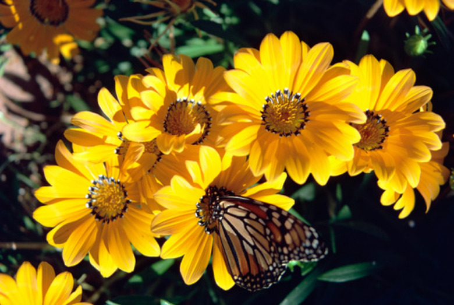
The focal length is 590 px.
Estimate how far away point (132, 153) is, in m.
0.24
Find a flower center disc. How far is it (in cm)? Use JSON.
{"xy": [284, 113], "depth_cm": 25.4}
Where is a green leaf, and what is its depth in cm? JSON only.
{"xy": [350, 272], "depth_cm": 28.9}
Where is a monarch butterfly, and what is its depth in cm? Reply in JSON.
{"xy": [261, 241], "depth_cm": 25.6}
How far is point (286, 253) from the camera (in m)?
0.24
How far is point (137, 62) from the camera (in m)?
0.35
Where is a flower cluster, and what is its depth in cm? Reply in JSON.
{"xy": [231, 148], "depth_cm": 23.4}
